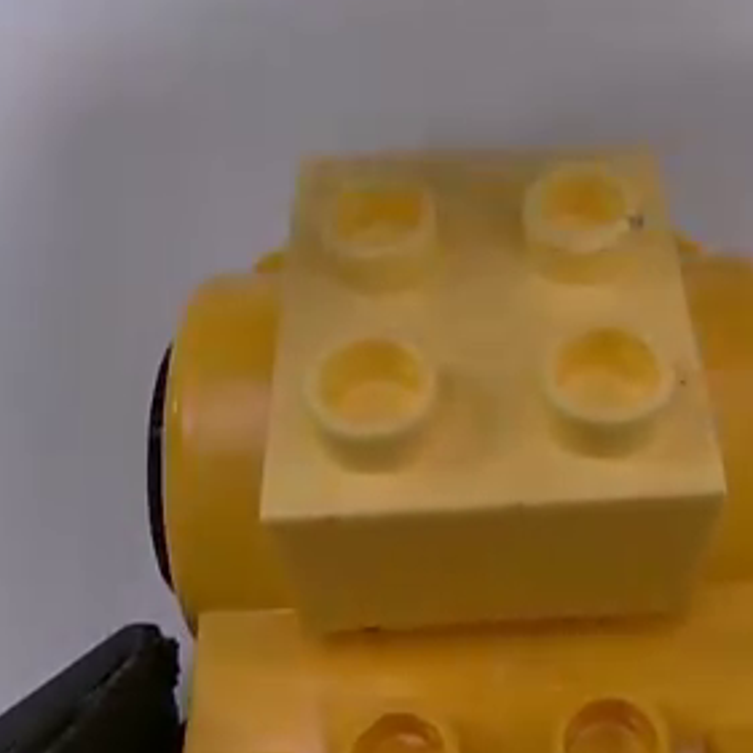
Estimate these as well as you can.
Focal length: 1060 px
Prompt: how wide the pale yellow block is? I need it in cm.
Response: Approx. 3.2 centimetres

